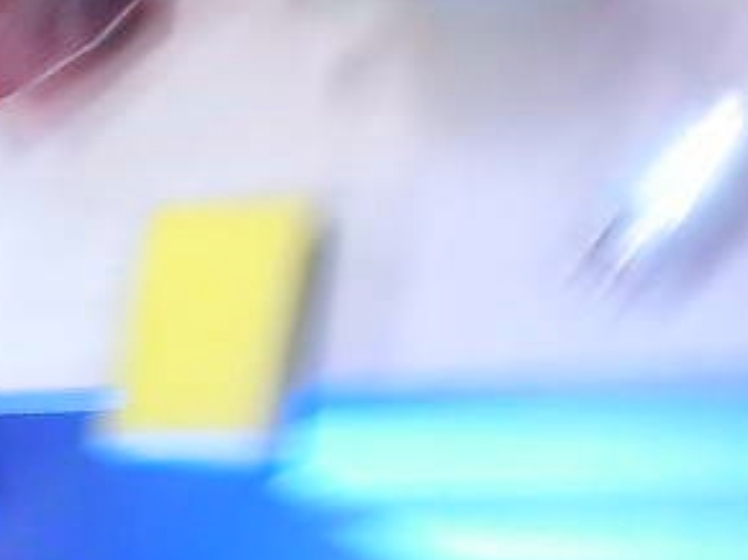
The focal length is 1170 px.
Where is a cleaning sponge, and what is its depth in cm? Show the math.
Location: (209, 322)
Edge pixels: (186, 460), (244, 199)
Size in pixels = sqrt((244 - 186)^2 + (460 - 199)^2) = 267 px
Real size ≈ 10.3 cm
Depth = focal length * real size / size in pixels = 1170 * 10.3 / 267 = 45.1 cm
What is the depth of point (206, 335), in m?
0.436
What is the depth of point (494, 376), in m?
0.408
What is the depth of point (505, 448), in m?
0.403
